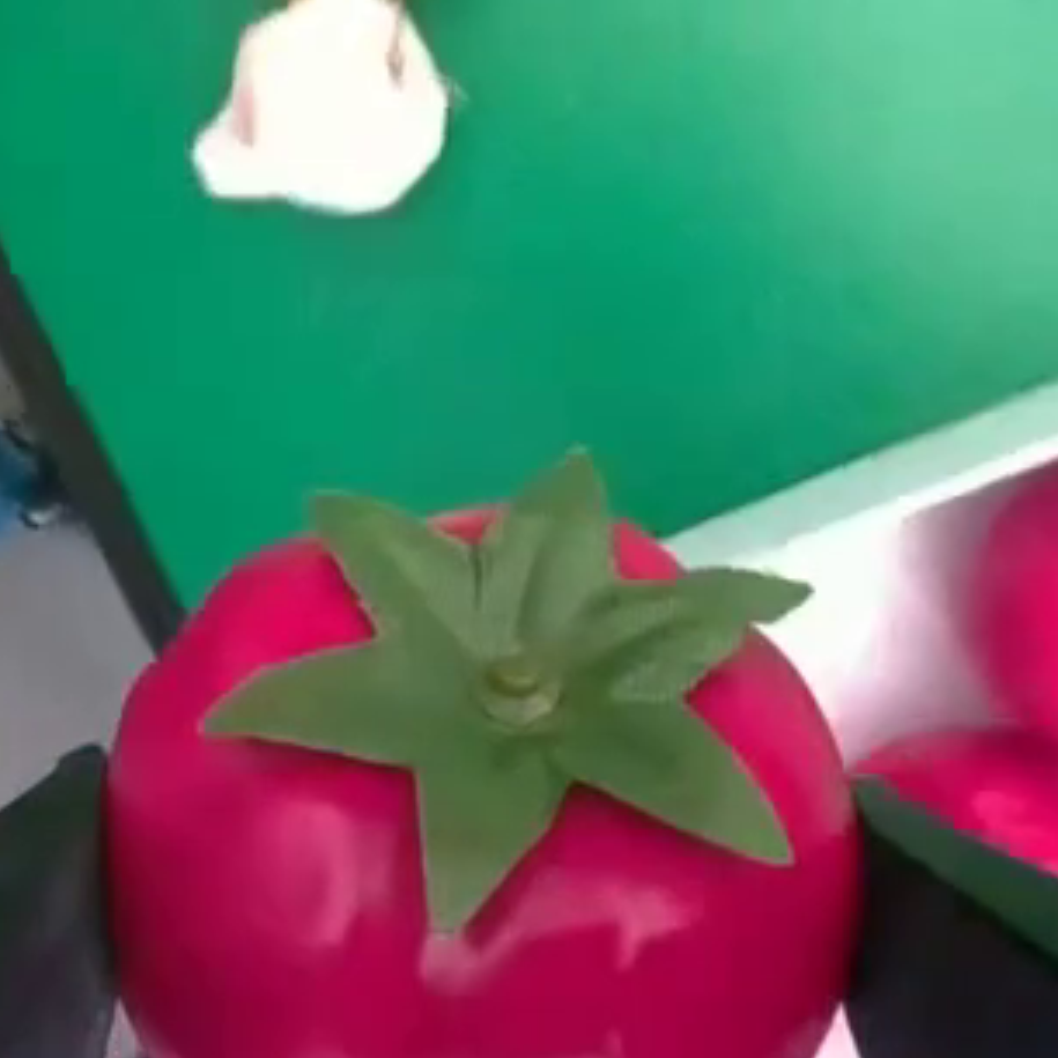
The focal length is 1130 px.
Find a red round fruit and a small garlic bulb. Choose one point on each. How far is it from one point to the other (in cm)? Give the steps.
Red round fruit: at (990, 778), depth ≈ 24.4 cm
Small garlic bulb: at (324, 137), depth ≈ 23.4 cm
Difference across the image ≈ 19.7 cm
Depth difference = 24.4 − 23.4 = 1.0 cm
Total distance = √(difference across the image² + depth difference²) = √(19.7² + 1.0²) = 19.7 cm
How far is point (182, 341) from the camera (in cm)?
29.9
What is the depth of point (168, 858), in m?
0.087
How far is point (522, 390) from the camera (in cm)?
28.1
